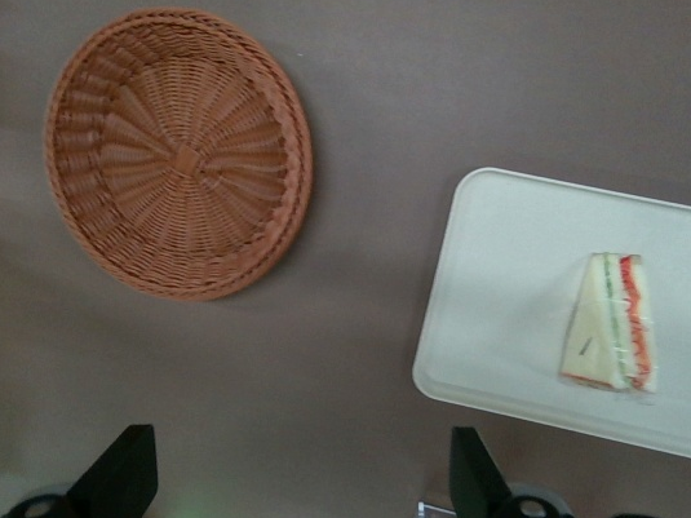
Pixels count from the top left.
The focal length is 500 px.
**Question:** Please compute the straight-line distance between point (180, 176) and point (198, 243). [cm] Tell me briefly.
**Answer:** distance from point (180, 176) to point (198, 243) is roughly 7.7 centimeters

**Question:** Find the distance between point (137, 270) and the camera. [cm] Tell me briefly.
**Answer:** Point (137, 270) appears at a camera distance of 55.8 centimeters.

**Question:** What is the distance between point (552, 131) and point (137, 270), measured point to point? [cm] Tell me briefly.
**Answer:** The 3D distance between point (552, 131) and point (137, 270) comes to 46.7 centimeters.

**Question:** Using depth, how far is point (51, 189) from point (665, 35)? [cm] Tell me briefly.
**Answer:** The segment joining point (51, 189) and point (665, 35) has a length of 64.3 centimeters.

